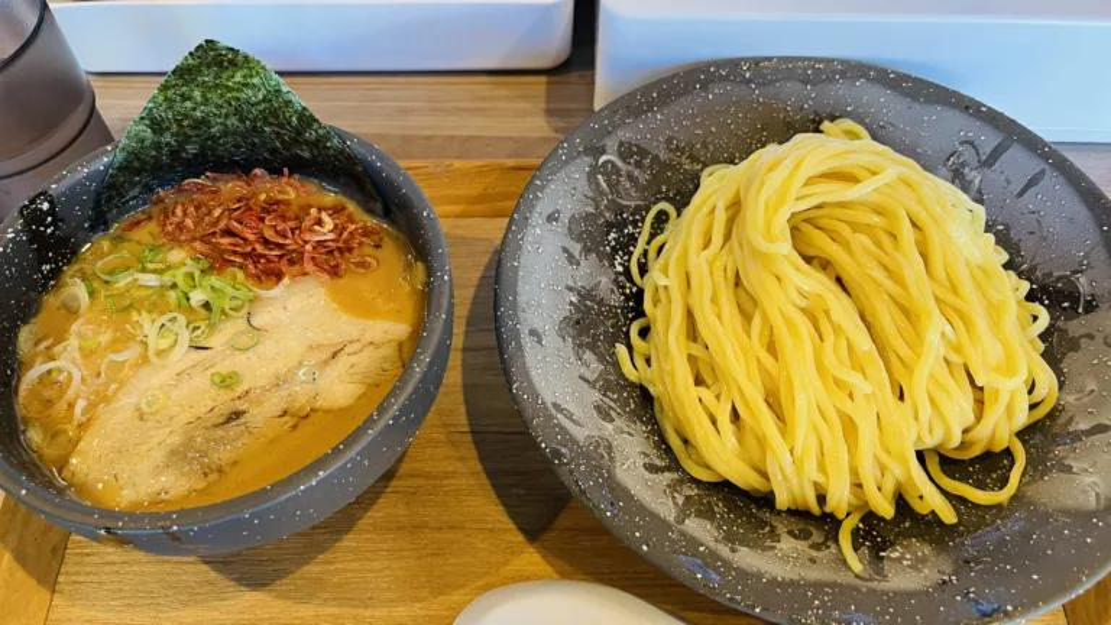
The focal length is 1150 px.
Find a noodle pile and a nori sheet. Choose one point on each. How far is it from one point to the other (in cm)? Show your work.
Noodle pile: pixel (835, 333), depth ≈ 43.4 cm
Nori sheet: pixel (222, 132), depth ≈ 44.5 cm
Difference in the image plane ≈ 24.8 cm
Depth difference = 44.5 - 43.4 = 1.1 cm
Total distance = sqrt(difference in the image plane^2 + depth difference^2) = sqrt(24.8^2 + 1.1^2) = 24.8 cm
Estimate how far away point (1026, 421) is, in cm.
42.9
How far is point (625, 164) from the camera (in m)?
0.479
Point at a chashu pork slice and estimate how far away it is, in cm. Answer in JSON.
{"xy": [233, 414], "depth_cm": 39.9}
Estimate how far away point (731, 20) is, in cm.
49.1
